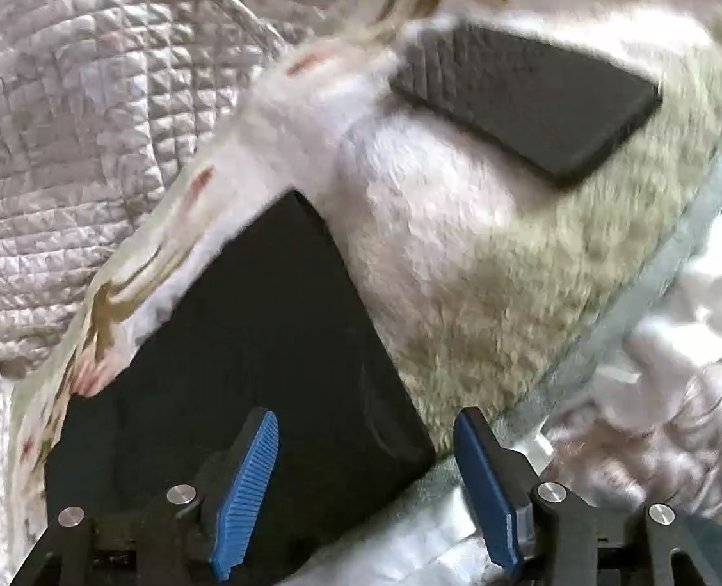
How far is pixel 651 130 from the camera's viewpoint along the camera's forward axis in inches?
4.48

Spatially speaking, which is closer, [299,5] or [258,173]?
[258,173]

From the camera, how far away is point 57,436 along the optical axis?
36.8 cm

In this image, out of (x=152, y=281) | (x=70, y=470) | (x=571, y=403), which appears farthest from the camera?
(x=152, y=281)

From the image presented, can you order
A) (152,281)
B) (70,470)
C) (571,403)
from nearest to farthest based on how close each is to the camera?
(571,403), (70,470), (152,281)

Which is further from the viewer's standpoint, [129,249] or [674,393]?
[129,249]

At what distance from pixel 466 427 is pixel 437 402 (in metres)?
0.04

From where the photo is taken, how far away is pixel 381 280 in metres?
0.17

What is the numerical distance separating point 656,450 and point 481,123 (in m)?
0.15

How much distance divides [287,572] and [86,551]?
116mm

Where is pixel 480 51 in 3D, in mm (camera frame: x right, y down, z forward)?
(67, -139, 187)

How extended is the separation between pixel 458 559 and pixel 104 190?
592 millimetres

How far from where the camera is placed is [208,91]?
46.4 centimetres

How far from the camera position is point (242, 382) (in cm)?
18.2

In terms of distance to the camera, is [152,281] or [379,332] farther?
[152,281]

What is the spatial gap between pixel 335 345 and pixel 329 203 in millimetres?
96

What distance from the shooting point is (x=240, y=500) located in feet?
0.26

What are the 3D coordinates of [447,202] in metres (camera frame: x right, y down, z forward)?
(0.036, -0.038, 0.158)

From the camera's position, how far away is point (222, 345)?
0.20 metres

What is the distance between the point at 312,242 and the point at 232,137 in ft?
0.86

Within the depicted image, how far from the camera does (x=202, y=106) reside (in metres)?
0.47

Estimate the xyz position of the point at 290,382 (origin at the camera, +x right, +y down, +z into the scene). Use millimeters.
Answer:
(-31, 39, 166)

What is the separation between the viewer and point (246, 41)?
1.429 feet
